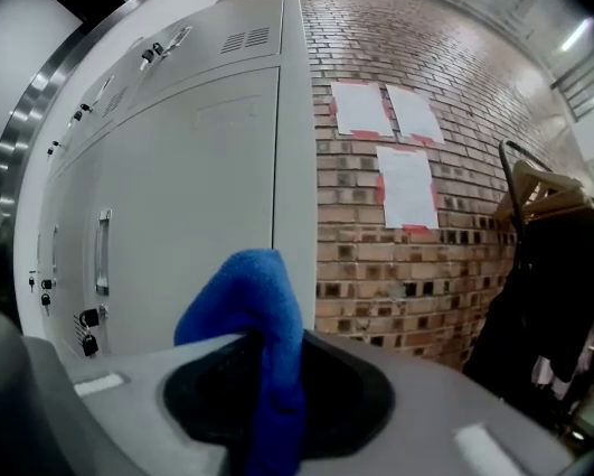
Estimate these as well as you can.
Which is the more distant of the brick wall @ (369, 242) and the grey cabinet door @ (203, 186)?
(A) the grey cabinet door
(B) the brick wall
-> (B) the brick wall
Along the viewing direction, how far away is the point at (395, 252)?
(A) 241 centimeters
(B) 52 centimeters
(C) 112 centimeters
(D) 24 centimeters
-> (B) 52 centimeters
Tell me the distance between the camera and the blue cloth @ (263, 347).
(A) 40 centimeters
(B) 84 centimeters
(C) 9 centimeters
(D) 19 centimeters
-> (C) 9 centimeters
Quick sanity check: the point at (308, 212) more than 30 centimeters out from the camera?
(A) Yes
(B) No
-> (B) No
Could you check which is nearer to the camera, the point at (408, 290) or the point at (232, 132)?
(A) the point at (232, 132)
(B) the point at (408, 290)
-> (A) the point at (232, 132)
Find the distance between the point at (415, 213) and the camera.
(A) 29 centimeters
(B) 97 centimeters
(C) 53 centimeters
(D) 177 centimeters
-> (C) 53 centimeters
